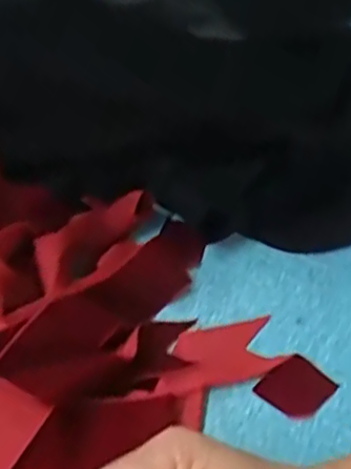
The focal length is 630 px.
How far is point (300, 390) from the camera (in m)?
0.35
